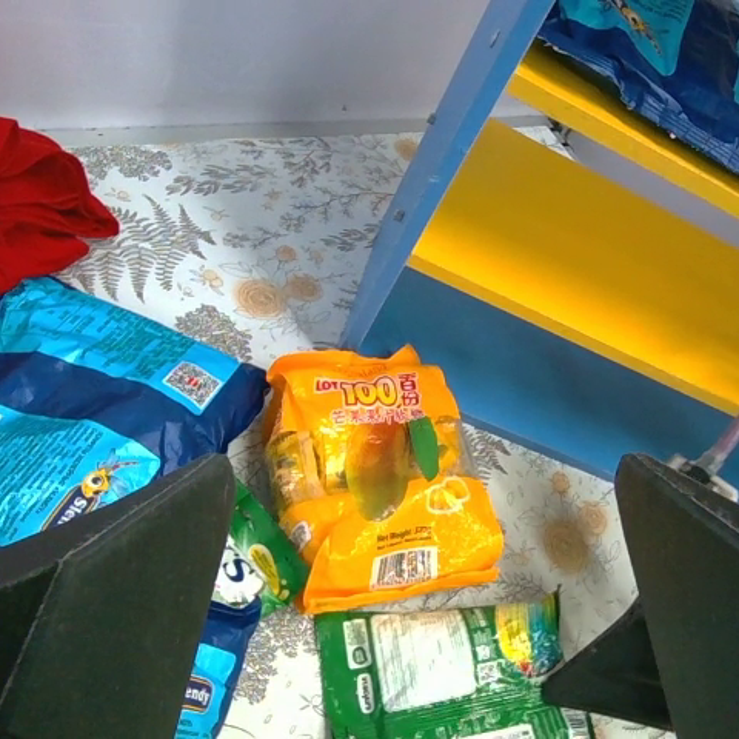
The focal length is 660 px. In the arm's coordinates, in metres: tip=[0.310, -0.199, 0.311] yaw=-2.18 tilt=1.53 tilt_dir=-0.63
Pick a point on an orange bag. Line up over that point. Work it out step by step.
Orange bag: at (384, 470)
Where the gripper would land: (227, 693)
Offset right in the image ~ 0.069 m
Offset up in the image ~ 0.134 m
Image right, in the arm's axes = (cos(yaw), sin(yaw)) = (cos(-2.18), sin(-2.18)) = (-0.572, -0.820)
Image up, in the arm's axes = (-sin(yaw), cos(yaw)) = (0.820, -0.572)
Move = offset right * image right + offset up * image up = 0.069 * (-0.572, -0.820) + 0.134 * (0.820, -0.572) = (0.070, -0.133) m
Goal = tip + move = (0.310, -0.199) + (0.070, -0.133) = (0.380, -0.332) m
Length of the move = sqrt(0.070**2 + (-0.133)**2) = 0.150 m
Lined up before the move (within 0.02 m)? 0.150 >= 0.02, so no
